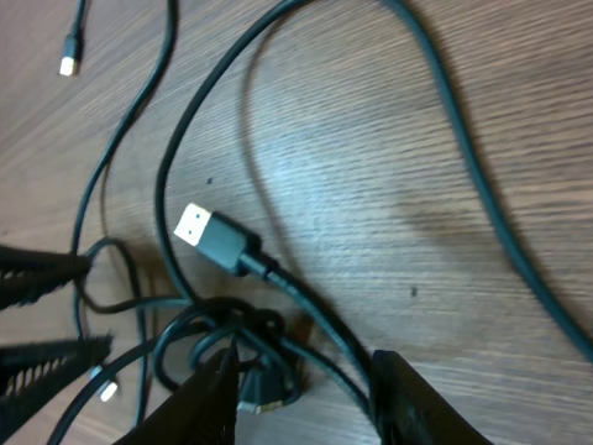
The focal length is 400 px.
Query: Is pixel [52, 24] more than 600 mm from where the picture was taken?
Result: No
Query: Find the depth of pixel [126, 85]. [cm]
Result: 29.9 cm
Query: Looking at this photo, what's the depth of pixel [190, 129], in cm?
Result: 25.6 cm
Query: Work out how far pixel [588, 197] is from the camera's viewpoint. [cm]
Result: 13.2 cm
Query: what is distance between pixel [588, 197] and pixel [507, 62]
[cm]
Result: 5.7 cm
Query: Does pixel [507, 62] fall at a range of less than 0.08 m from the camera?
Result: No
